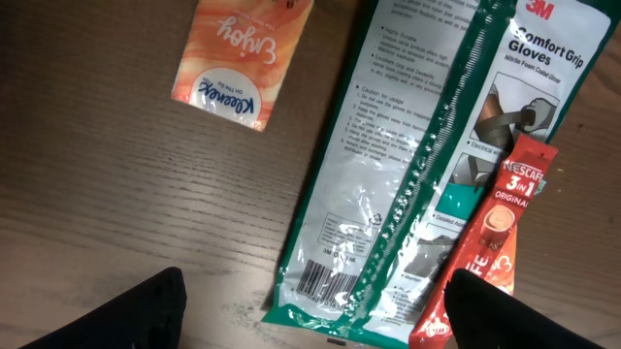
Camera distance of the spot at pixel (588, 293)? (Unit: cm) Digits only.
29.3
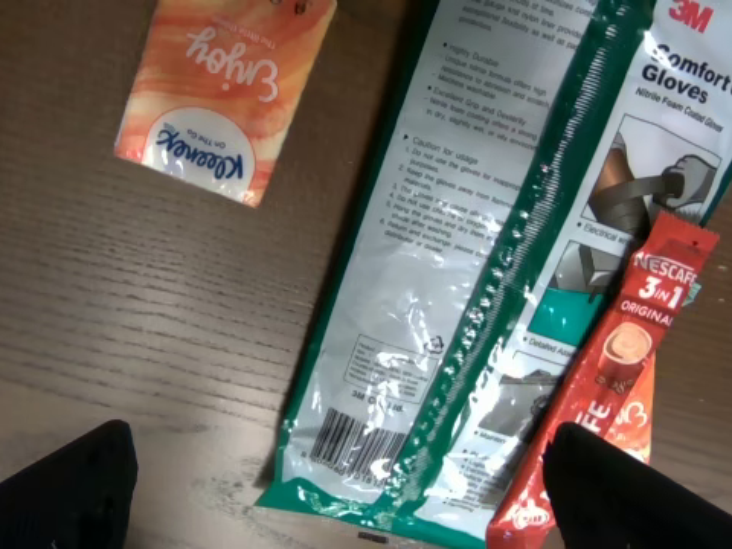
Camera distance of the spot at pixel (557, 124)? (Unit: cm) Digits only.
18.0
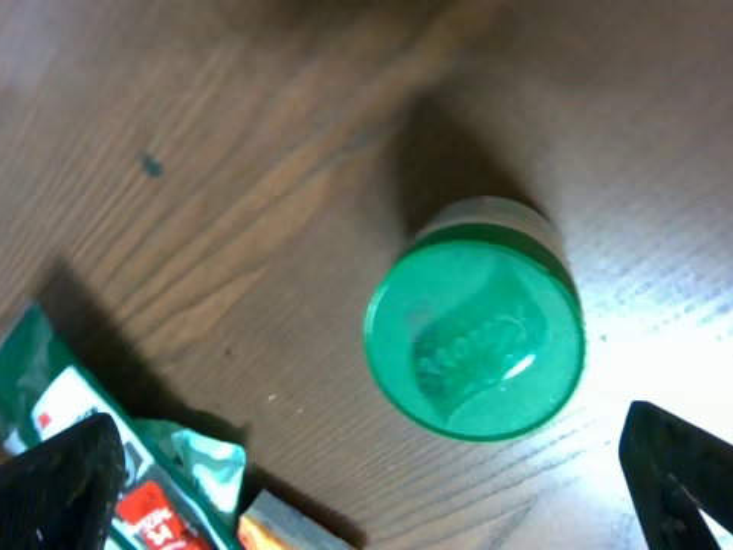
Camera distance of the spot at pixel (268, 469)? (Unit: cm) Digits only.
29.5
